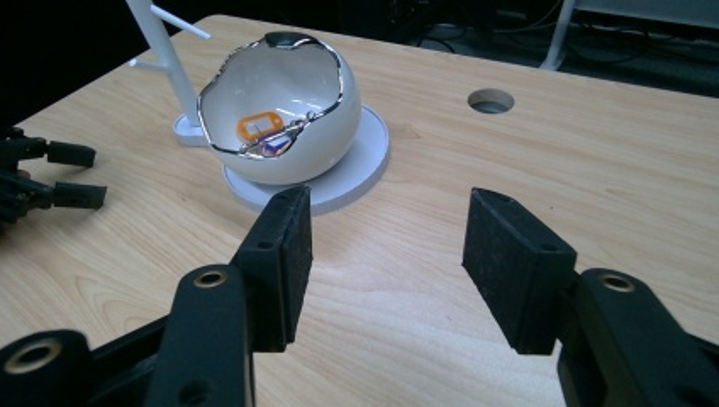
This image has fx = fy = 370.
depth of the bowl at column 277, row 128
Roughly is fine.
14 inches.

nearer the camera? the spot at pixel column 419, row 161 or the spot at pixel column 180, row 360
The spot at pixel column 180, row 360.

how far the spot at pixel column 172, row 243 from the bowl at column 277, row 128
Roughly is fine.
6 inches.

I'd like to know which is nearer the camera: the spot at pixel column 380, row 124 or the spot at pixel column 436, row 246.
The spot at pixel column 436, row 246.

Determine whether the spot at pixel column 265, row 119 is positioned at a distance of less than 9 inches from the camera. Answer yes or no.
No.

